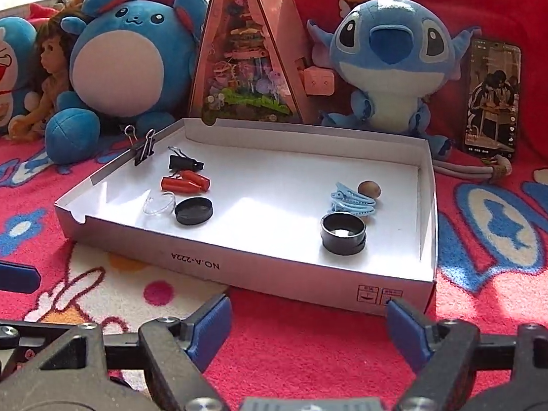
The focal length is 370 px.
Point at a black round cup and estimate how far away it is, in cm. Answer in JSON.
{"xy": [343, 231], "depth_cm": 27.9}
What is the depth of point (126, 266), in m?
0.250
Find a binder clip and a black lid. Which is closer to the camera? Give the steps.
Binder clip: pixel (143, 147), depth ≈ 36.0 cm
Black lid: pixel (192, 211), depth ≈ 29.9 cm
Depths: 29.9 < 36.0
Answer: black lid
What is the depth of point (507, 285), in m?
0.237
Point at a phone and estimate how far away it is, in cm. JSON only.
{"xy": [493, 66], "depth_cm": 41.7}
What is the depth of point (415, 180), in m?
0.365
